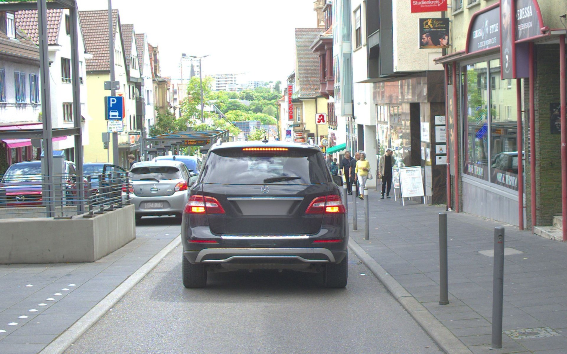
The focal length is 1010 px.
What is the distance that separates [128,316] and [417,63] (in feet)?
61.9

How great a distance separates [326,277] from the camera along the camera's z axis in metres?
11.8

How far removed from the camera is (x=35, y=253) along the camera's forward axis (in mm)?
14553

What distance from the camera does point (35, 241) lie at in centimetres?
1448

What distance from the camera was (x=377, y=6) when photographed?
103 feet

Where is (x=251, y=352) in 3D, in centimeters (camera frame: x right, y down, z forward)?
(-24, 143, 813)

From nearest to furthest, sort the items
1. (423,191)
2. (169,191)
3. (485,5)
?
(485,5), (169,191), (423,191)

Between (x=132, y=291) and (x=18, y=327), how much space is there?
2.50 m

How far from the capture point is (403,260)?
14729 millimetres

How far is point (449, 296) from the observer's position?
425 inches

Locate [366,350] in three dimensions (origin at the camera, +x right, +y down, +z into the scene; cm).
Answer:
(69, 143, 819)

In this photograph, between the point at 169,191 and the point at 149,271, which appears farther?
the point at 169,191

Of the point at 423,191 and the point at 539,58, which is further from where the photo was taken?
the point at 423,191

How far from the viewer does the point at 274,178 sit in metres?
10.9

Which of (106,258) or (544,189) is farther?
(544,189)

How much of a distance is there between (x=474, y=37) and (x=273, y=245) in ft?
42.0

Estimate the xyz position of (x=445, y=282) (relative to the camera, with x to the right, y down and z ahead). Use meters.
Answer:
(1.97, 1.30, 12.18)

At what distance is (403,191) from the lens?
3187 cm

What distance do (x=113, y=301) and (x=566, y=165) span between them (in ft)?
29.2

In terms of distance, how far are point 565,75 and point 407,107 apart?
58.3 feet

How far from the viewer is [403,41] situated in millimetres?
27862

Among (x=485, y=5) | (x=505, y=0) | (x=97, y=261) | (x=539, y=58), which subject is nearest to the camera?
(x=97, y=261)

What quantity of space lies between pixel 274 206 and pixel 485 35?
9.91 metres
